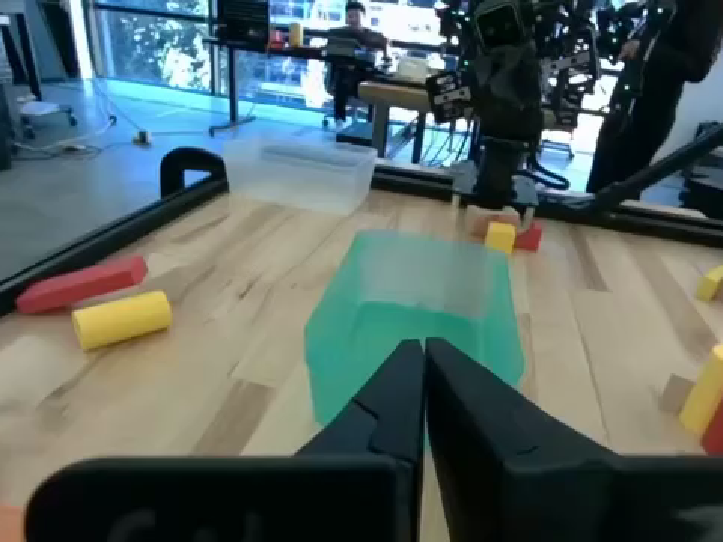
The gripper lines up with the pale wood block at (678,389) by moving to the right.
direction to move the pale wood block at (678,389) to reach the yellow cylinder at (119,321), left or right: left
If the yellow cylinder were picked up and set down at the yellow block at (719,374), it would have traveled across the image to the right.
